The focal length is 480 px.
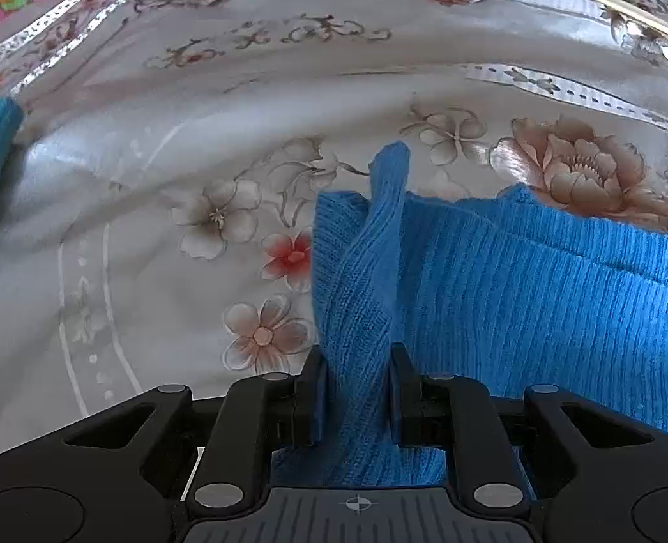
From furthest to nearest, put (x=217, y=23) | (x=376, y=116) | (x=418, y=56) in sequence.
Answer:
1. (x=217, y=23)
2. (x=418, y=56)
3. (x=376, y=116)

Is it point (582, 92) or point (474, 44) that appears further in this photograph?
point (474, 44)

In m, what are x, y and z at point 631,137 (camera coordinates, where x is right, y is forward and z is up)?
(0.201, 0.268, 0.088)

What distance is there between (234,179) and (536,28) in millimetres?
314

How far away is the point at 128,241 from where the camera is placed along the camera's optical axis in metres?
0.251

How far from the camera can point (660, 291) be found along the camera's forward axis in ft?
0.616

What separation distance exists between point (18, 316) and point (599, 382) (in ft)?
0.976

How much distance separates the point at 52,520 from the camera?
0.162 ft

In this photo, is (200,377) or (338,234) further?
(200,377)

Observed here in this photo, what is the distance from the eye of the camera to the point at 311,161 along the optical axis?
0.273m

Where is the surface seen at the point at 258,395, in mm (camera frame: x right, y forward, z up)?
(-14, 87, -23)

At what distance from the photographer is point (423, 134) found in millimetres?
276

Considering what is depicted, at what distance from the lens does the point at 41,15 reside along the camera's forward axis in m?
0.462

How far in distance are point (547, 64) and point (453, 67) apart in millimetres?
90

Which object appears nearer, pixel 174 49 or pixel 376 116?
pixel 376 116

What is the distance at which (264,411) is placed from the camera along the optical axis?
0.083 m

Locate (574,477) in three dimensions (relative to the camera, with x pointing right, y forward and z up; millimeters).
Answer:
(36, 61, -32)

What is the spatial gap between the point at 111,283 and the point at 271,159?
117 millimetres

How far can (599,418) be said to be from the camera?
74 mm

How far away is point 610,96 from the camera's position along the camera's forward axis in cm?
30.3

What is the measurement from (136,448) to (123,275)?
0.191m

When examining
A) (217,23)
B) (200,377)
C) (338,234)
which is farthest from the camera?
(217,23)

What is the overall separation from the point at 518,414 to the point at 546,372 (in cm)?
10.3
